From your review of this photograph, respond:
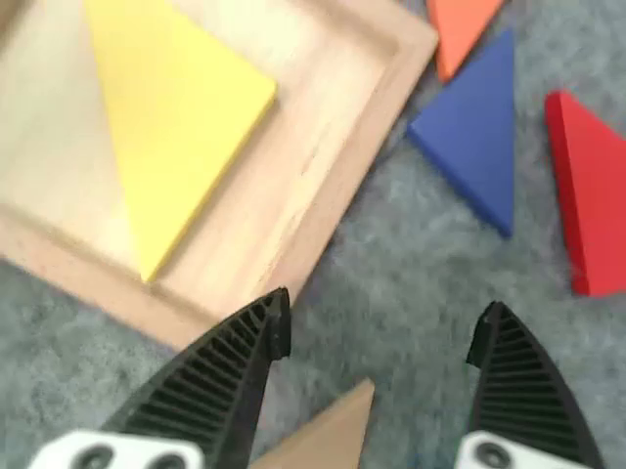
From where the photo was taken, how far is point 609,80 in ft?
0.511

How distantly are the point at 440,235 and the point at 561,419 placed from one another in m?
0.074

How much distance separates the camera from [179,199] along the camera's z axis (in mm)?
127

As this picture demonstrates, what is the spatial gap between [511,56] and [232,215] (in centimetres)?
10.2

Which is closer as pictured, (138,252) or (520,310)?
(138,252)

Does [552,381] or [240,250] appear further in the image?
[240,250]

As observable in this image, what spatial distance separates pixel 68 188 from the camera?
13.0cm

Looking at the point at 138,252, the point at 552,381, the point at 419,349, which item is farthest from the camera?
the point at 419,349

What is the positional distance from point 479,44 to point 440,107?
3.1cm

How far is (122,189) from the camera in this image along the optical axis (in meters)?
0.125

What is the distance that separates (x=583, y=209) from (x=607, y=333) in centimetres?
4.7

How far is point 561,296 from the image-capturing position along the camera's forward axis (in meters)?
0.153

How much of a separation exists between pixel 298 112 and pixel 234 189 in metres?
0.032

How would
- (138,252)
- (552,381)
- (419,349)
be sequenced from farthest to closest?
(419,349), (138,252), (552,381)

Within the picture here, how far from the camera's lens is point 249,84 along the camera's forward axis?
0.424 ft

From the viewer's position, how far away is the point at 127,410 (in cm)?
8.0

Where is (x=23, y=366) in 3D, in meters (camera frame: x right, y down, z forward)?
(-0.088, 0.039, 0.130)

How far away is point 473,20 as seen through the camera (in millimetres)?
141

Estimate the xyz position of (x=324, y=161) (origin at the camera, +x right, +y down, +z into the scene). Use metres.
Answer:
(0.000, -0.023, 0.140)

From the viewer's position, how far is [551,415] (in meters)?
0.082

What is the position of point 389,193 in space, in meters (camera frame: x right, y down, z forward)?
(0.022, -0.014, 0.145)

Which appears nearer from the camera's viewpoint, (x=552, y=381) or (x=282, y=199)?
(x=552, y=381)
